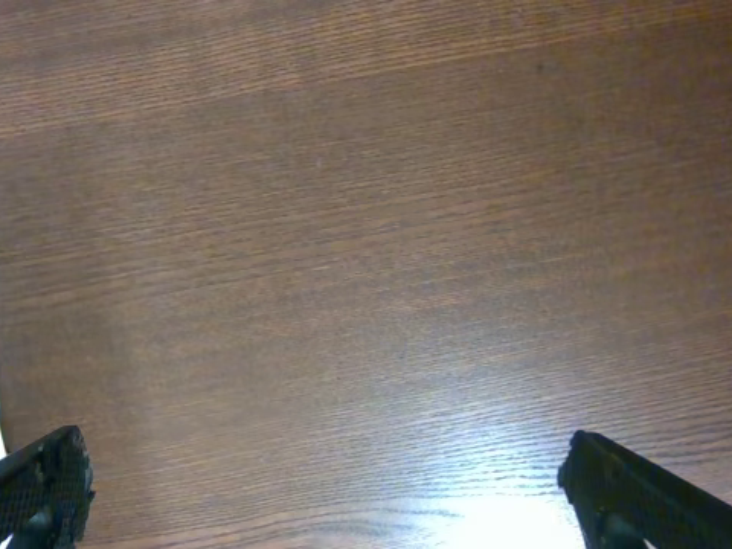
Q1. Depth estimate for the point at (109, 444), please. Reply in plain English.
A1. 28.0 centimeters from the camera.

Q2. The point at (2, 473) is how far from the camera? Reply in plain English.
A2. Maybe 6.8 centimeters.

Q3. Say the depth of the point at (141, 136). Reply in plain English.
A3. The camera is 27.5 centimeters from the point at (141, 136).

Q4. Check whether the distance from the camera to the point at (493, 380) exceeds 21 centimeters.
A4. yes

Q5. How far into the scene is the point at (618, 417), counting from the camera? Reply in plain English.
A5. Estimated at 31.9 centimeters.

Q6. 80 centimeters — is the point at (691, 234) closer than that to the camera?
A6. yes

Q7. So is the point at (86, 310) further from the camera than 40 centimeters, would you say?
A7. no

